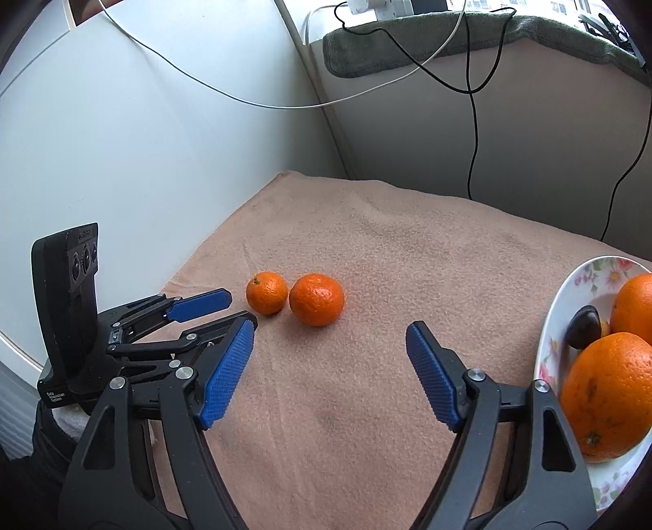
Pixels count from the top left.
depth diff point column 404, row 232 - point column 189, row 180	-6 centimeters.
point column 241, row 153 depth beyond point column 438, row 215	11 centimeters.
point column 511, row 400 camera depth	5 centimeters.
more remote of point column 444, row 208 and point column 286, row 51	Point column 286, row 51.
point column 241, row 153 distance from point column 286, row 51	20 centimeters.
